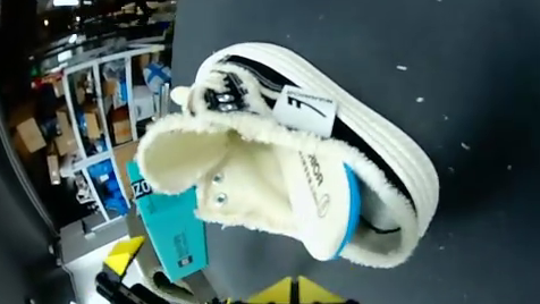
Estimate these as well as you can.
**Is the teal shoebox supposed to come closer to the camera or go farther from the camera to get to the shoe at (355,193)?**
Closer.

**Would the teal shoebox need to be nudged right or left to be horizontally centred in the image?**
Right.

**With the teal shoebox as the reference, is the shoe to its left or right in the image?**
Right.

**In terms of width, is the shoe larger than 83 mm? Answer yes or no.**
Yes.

